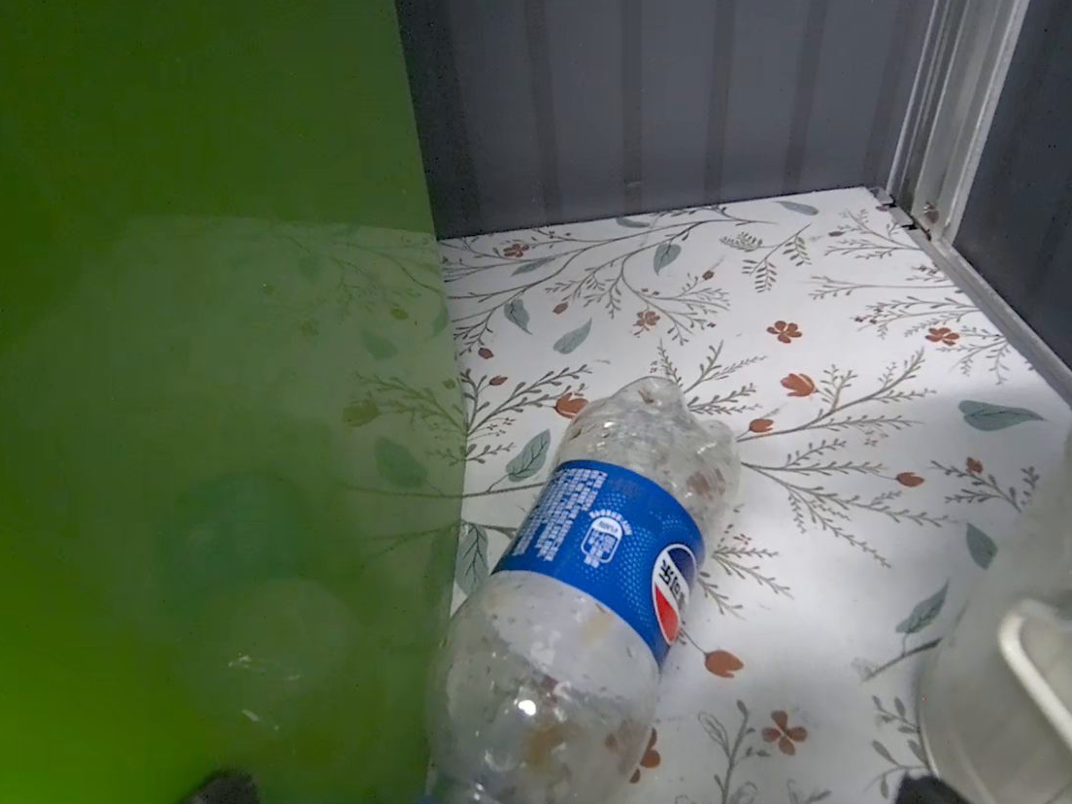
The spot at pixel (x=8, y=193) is 17.5 cm above the tabletop.
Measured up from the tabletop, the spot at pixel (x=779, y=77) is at 6.0 cm.
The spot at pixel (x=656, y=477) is 5.3 cm above the tabletop.
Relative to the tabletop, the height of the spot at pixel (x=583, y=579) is 5.6 cm.
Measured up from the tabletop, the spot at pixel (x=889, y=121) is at 2.7 cm.
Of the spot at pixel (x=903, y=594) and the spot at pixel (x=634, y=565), the spot at pixel (x=634, y=565) is higher.
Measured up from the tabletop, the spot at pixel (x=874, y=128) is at 2.3 cm.
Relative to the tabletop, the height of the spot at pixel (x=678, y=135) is 3.3 cm.
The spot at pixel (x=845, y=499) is 0.0 cm above the tabletop.
